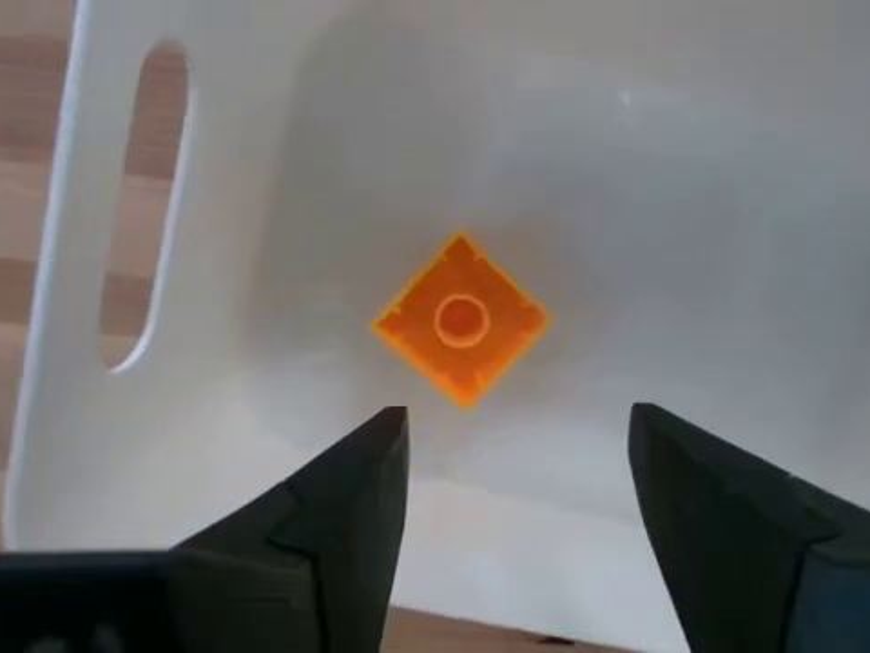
Q1. Estimate the straight-line distance from the gripper tips to the small one-stud orange block at (459, 325).
A1. About 44 mm.

Q2. Is the white tray at (749, 216) left or right of the robot hand?
A2. Easy: right.

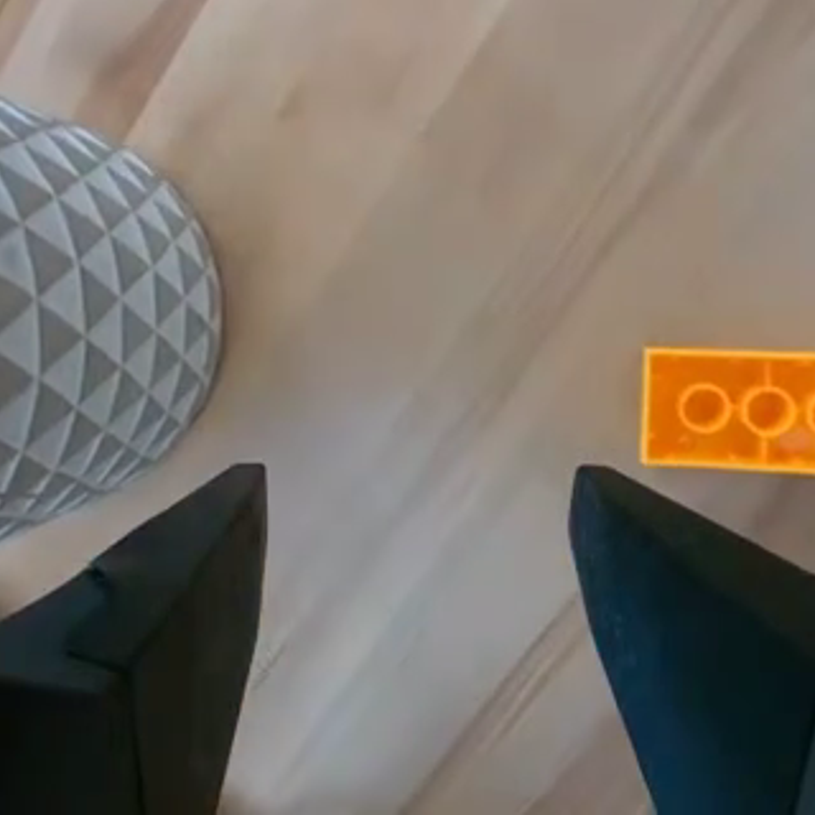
Q3. Estimate the straight-line distance from the gripper tips to the potted plant at (21, 278).
A3. About 108 mm.

Q4. Is the orange block at (775, 411) left or right of the robot hand?
A4. Easy: right.

